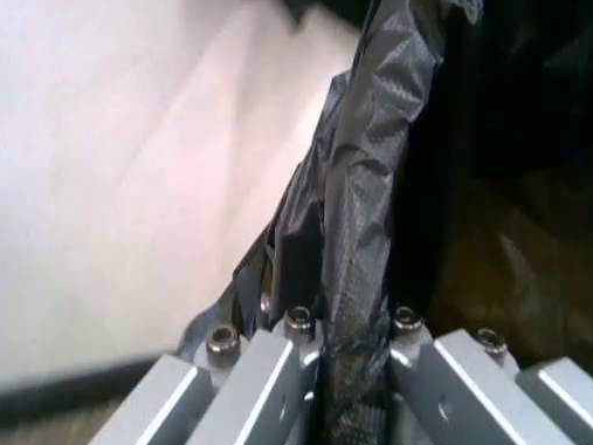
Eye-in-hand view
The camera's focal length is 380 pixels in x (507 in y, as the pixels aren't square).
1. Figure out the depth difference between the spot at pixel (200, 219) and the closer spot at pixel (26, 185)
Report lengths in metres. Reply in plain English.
0.105 m more distance.
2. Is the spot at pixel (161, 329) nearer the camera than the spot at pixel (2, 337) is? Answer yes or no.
no
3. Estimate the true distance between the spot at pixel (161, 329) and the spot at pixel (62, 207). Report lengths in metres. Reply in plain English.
About 0.167 m apart.
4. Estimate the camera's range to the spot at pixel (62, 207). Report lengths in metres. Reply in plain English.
It's roughly 0.336 m from the lens.
